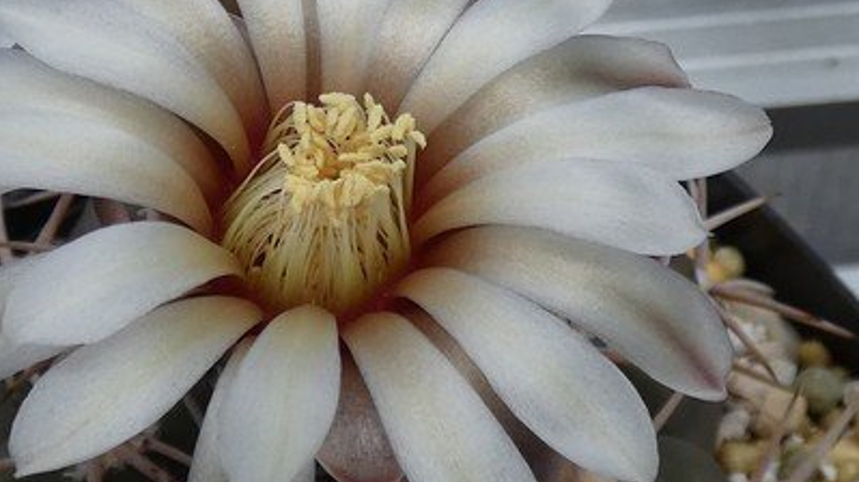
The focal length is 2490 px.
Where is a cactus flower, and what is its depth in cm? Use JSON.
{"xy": [328, 199], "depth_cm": 14.4}
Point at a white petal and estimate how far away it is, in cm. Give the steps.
Pixel: (625, 136)
Endpoints: (435, 175), (767, 119)
Size in pixels = √((767 − 435)² + (175 − 119)²) = 337 px
Real size ≈ 2.0 cm
Depth = focal length × real size ÷ size in pixels = 2490 × 2.0 ÷ 337 = 14.8 cm
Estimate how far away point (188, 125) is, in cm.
15.4
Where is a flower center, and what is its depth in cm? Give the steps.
Pixel: (326, 205)
Endpoints: (276, 308), (375, 102)
Size in pixels = √((375 − 276)² + (308 − 102)²) = 229 px
Real size ≈ 1.4 cm
Depth = focal length × real size ÷ size in pixels = 2490 × 1.4 ÷ 229 = 15.2 cm
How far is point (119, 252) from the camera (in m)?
0.137
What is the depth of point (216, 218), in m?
0.153
